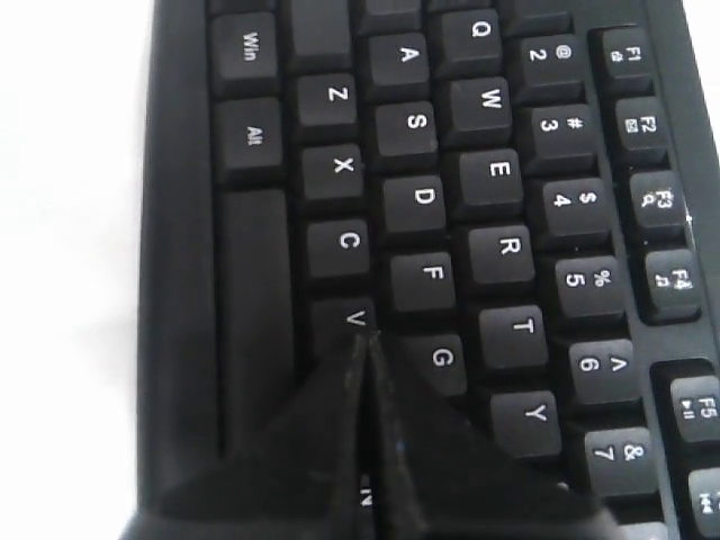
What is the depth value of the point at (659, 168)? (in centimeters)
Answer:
about 13.5 cm
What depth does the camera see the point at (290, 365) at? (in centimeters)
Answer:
about 12.5 cm
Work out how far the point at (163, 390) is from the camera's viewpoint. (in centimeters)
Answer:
about 13.0 cm
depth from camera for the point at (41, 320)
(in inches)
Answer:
about 5.6 in
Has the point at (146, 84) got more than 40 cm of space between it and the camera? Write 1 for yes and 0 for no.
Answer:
0
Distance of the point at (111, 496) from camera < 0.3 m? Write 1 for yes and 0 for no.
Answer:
1
